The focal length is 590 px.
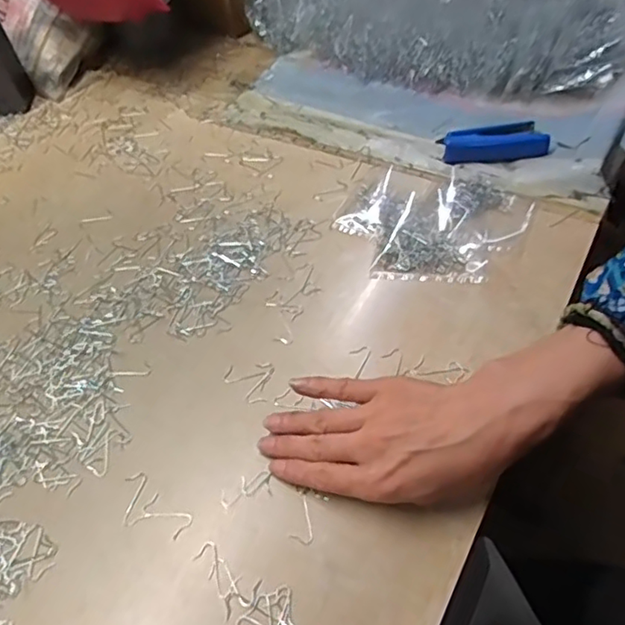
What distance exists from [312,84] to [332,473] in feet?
1.646

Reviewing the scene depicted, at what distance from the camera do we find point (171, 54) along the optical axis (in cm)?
76.9

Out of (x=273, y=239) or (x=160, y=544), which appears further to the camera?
(x=273, y=239)

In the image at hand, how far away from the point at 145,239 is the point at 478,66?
1.321 feet

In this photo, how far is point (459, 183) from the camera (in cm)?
55.7

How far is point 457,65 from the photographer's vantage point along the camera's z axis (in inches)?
25.66

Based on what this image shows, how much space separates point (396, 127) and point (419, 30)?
0.122 meters

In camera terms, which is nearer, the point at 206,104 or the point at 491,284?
the point at 491,284

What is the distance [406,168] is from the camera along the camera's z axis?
0.587 metres

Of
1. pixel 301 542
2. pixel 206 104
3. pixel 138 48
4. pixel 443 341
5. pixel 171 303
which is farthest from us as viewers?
pixel 138 48

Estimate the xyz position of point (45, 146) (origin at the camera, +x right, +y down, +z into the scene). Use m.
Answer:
(-0.300, -0.187, 0.666)

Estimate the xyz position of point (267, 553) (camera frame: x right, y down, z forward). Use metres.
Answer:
(-0.028, 0.151, 0.370)

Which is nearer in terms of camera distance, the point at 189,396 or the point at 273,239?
the point at 189,396

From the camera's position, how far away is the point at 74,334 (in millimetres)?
493

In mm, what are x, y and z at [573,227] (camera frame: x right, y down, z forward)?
(229, -74, 520)

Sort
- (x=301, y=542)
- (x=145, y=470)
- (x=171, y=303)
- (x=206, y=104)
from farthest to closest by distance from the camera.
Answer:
1. (x=206, y=104)
2. (x=171, y=303)
3. (x=145, y=470)
4. (x=301, y=542)

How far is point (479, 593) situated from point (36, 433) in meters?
0.328

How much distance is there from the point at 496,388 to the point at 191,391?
8.92 inches

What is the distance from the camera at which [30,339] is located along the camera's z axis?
49.5 cm

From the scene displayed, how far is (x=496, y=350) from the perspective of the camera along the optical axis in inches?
17.72

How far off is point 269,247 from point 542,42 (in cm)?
37.2

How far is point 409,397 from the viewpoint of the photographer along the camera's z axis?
36.5cm

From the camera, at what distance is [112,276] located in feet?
1.747
